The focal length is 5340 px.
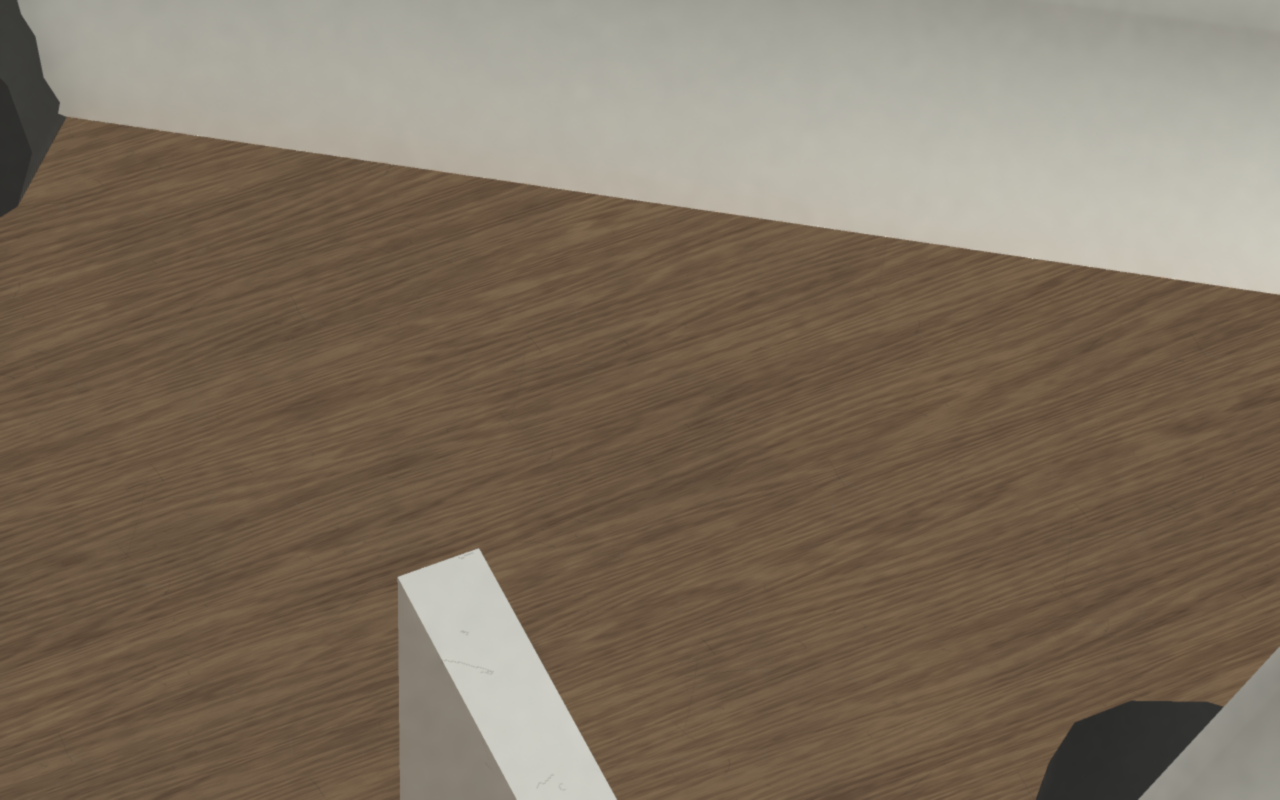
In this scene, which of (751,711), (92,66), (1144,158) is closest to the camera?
(1144,158)

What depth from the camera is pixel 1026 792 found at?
7.451ft

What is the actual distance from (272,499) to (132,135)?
22.3 cm

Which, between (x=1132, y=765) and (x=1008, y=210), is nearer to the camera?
(x=1008, y=210)

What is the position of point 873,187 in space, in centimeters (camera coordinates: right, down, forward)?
(4.5, -4.1, 102.7)

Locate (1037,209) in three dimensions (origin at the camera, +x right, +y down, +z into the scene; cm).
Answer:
(7.5, -3.6, 101.4)

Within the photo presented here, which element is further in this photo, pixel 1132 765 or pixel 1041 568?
pixel 1041 568

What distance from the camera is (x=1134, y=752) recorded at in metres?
1.242

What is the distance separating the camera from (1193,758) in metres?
1.178

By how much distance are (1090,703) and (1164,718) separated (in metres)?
1.059

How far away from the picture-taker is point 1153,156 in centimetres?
99.8

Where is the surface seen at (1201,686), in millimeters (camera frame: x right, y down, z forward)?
(242, 124, 2308)

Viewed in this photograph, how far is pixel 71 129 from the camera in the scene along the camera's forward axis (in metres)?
2.485

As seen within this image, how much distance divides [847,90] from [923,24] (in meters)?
0.019

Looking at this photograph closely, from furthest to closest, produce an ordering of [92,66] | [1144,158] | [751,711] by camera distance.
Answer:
[751,711]
[92,66]
[1144,158]

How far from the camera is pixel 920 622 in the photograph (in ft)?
7.627

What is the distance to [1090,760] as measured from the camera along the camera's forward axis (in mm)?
1250

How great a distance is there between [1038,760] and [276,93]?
4.109ft

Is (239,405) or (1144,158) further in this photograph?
(239,405)

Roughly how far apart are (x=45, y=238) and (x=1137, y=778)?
1279 mm

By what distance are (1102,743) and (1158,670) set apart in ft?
3.506

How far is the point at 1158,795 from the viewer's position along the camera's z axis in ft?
3.915

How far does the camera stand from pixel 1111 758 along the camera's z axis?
48.95 inches
